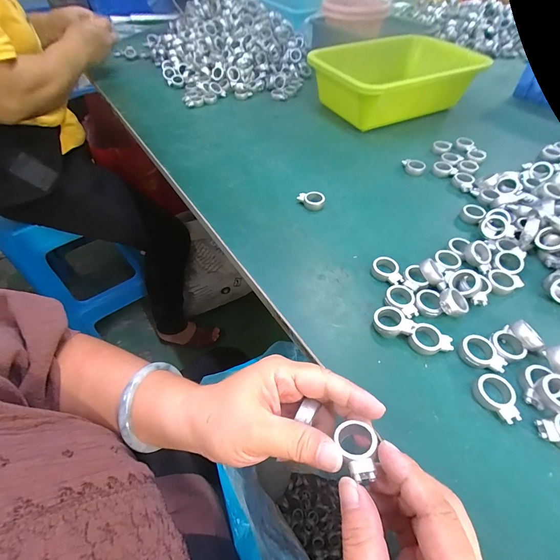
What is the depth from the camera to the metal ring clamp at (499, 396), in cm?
21.9
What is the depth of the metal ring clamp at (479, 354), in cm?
24.0
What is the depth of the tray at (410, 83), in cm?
53.8
